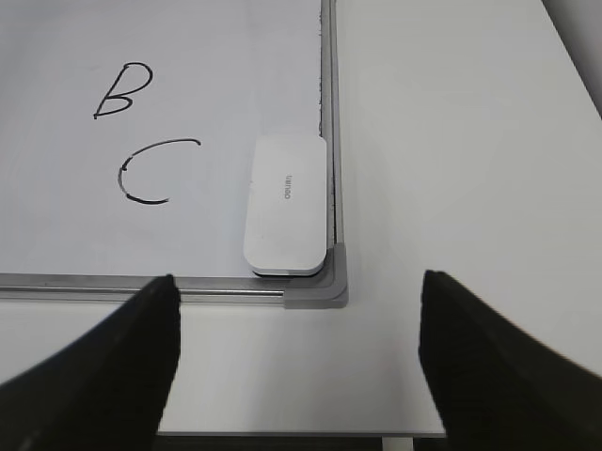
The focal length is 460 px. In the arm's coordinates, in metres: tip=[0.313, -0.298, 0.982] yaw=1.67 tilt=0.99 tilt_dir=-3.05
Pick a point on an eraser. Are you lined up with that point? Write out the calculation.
Eraser: pixel (287, 204)
Going straight down, the gripper lands at: (291, 420)
Offset right in the picture ~ -0.001 m
Offset up in the picture ~ 0.148 m
Picture right, in the arm's axes = (cos(yaw), sin(yaw)) = (cos(1.67), sin(1.67)) = (-0.099, 0.995)
Picture up, in the arm's axes = (-sin(yaw), cos(yaw)) = (-0.995, -0.099)
Move = offset right * picture right + offset up * picture up = -0.001 * (-0.099, 0.995) + 0.148 * (-0.995, -0.099) = (-0.147, -0.016) m
Target = tip + move = (0.313, -0.298) + (-0.147, -0.016) = (0.166, -0.314) m
Distance to move = sqrt((-0.147)**2 + (-0.016)**2) = 0.148 m
Lined up (within 0.02 m)? 0.148 >= 0.02, so no
